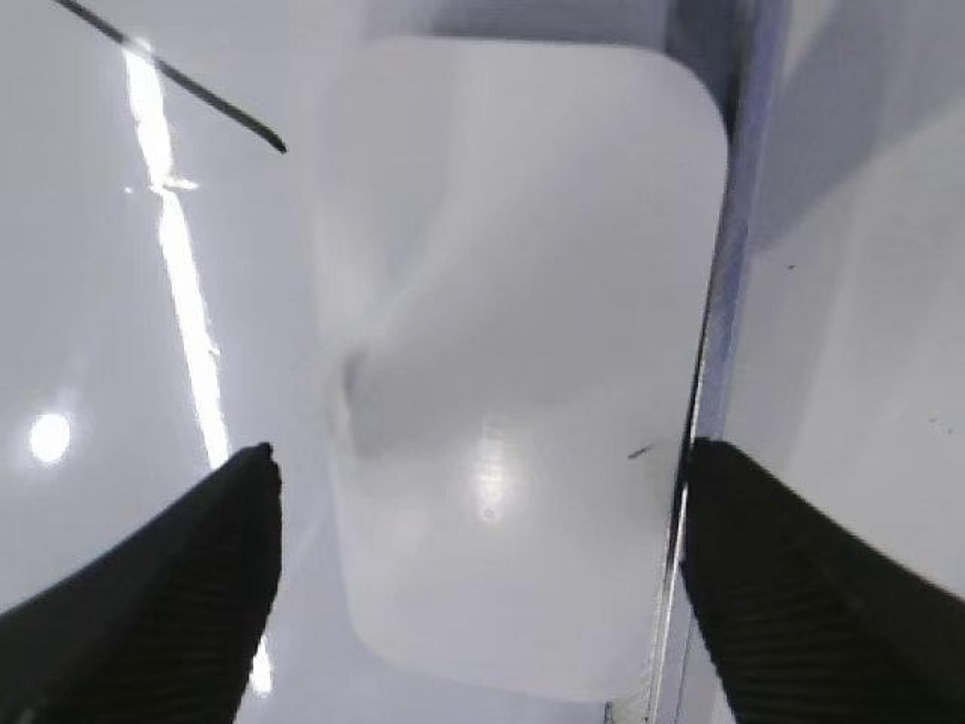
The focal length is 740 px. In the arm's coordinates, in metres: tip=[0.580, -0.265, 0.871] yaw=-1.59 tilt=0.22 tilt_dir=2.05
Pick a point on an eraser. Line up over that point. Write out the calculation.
Eraser: pixel (511, 347)
Where the gripper would land: (487, 457)
Offset right in the picture ≈ 0.004 m
Offset up in the picture ≈ 0.022 m
Picture right, in the arm's axes = (cos(yaw), sin(yaw)) = (cos(-1.59), sin(-1.59)) = (-0.019, -1.000)
Picture up, in the arm's axes = (-sin(yaw), cos(yaw)) = (1.000, -0.019)
Move = offset right · picture right + offset up · picture up = 0.004 · (-0.019, -1.000) + 0.022 · (1.000, -0.019) = (0.022, -0.004) m
Goal = tip + move = (0.580, -0.265) + (0.022, -0.004) = (0.602, -0.269) m
Length of the move = √(0.022² + (-0.004)²) = 0.022 m
Lined up before the move (within 0.02 m)? 0.022 ≥ 0.02, so no
